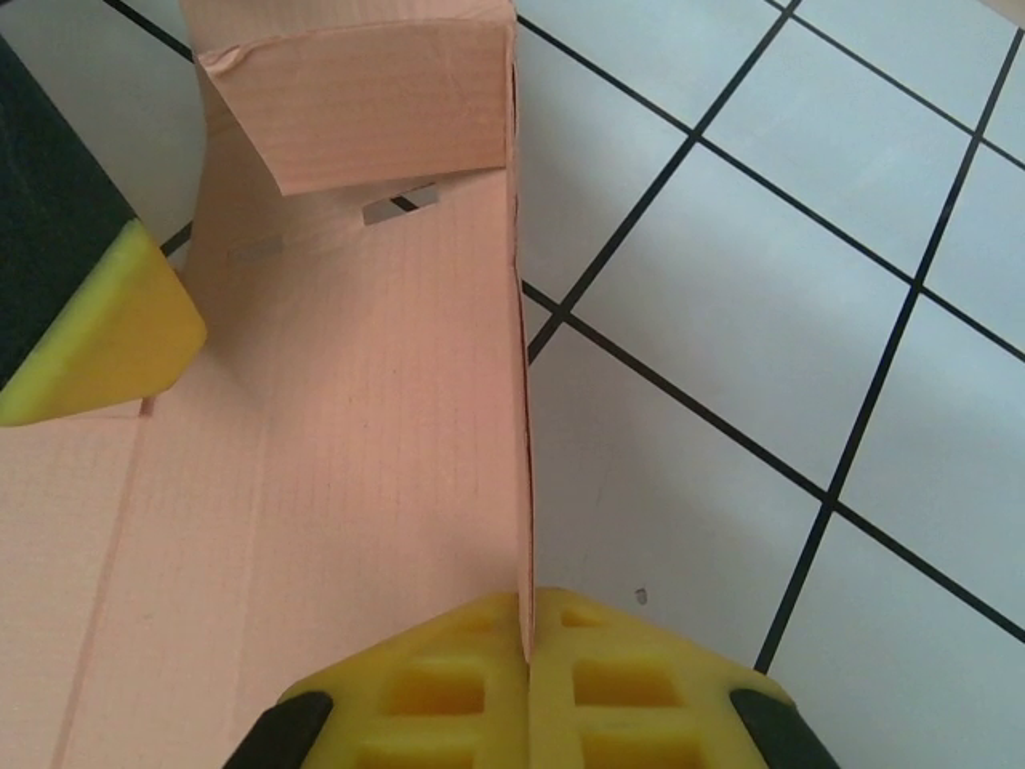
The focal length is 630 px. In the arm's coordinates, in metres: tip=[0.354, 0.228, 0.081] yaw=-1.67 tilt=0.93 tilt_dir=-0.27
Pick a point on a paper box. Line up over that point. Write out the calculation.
Paper box: at (322, 492)
Where the gripper would land: (462, 652)
Offset right in the image ≈ -0.034 m
Offset up in the image ≈ 0.032 m
Image right, in the arm's axes = (cos(yaw), sin(yaw)) = (cos(-1.67), sin(-1.67)) = (-0.099, -0.995)
Image up, in the arm's axes = (-sin(yaw), cos(yaw)) = (0.995, -0.099)
Move = offset right × image right + offset up × image up = -0.034 × (-0.099, -0.995) + 0.032 × (0.995, -0.099) = (0.035, 0.031) m
Target = tip + move = (0.354, 0.228) + (0.035, 0.031) = (0.389, 0.259) m
Distance to move = √(0.035² + 0.031²) = 0.047 m
Lined up to begin with (within 0.02 m)? 0.047 ≥ 0.02, so no
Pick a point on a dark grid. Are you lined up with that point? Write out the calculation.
Dark grid: at (561, 311)
Where the gripper would land: (462, 652)
Offset right in the image ≈ 0.028 m
Offset up in the image ≈ 0.098 m
Image right, in the arm's axes = (cos(yaw), sin(yaw)) = (cos(-1.67), sin(-1.67)) = (-0.099, -0.995)
Image up, in the arm's axes = (-sin(yaw), cos(yaw)) = (0.995, -0.099)
Move = offset right × image right + offset up × image up = 0.028 × (-0.099, -0.995) + 0.098 × (0.995, -0.099) = (0.095, -0.038) m
Target = tip + move = (0.354, 0.228) + (0.095, -0.038) = (0.449, 0.190) m
Distance to move = √(0.095² + (-0.038)²) = 0.102 m
Lined up (within 0.02 m)? 0.102 ≥ 0.02, so no
